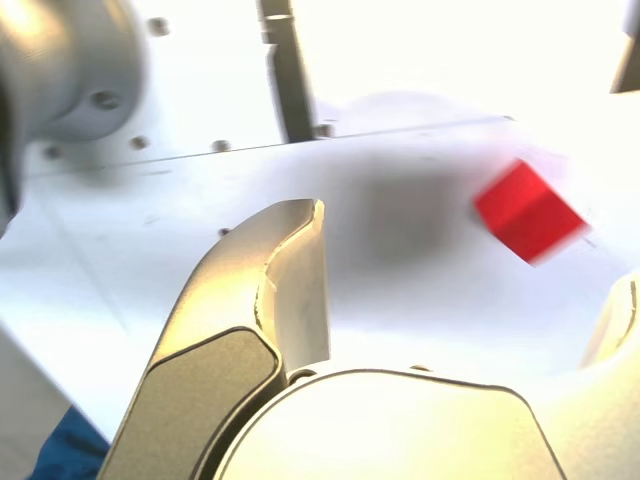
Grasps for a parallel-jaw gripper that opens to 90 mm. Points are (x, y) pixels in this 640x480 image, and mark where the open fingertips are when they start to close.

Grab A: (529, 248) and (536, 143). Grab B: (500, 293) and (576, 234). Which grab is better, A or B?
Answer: A

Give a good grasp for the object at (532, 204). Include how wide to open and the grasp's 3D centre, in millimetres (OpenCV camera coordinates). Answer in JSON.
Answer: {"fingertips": [[488, 243], [575, 174]], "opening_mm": 66, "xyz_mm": [138, -19, 252]}

